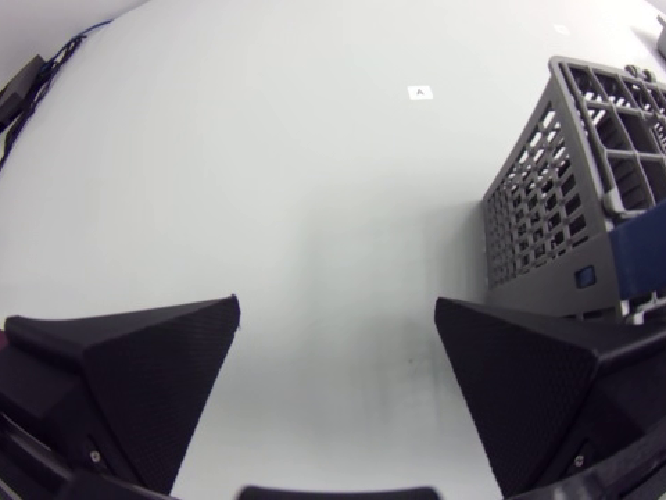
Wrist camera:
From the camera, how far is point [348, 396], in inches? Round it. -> 7 in.
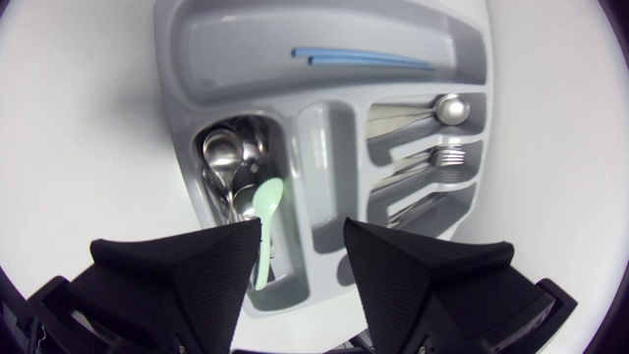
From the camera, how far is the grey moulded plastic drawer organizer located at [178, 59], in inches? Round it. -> 5 in.
